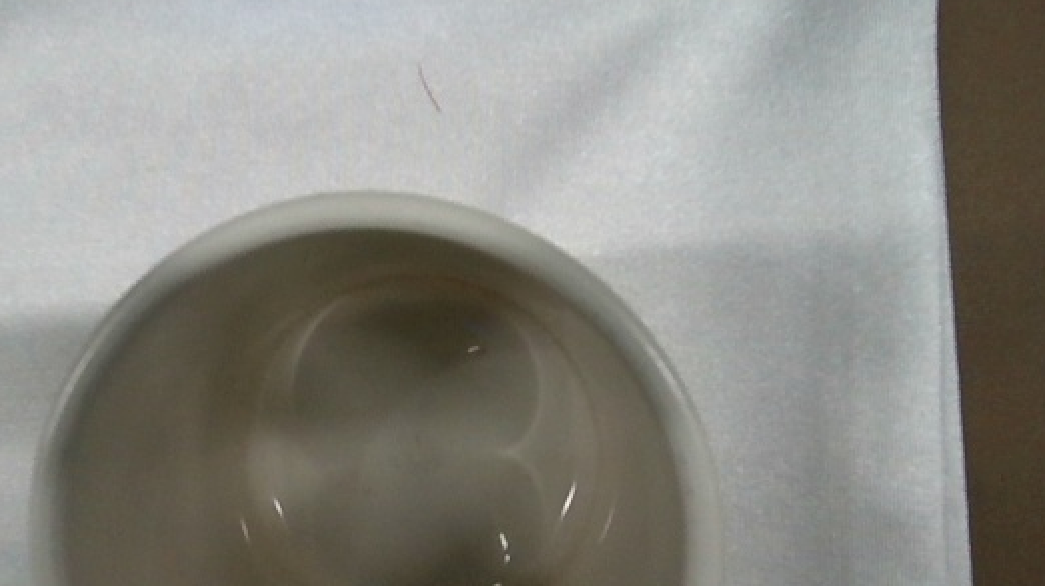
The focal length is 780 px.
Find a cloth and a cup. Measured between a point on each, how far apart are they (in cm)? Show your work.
Cloth: pixel (43, 89), depth: about 18.9 cm
Cup: pixel (377, 549), depth: about 18.4 cm
Difference in the image plane: about 13.9 cm
Depth difference = 18.9 - 18.4 = 0.5 cm
Total distance = sqrt(difference in the image plane^2 + depth difference^2) = sqrt(13.9^2 + 0.5^2) = 13.9 cm
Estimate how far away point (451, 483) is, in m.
0.182
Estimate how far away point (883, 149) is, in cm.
17.4
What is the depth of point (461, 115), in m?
0.183
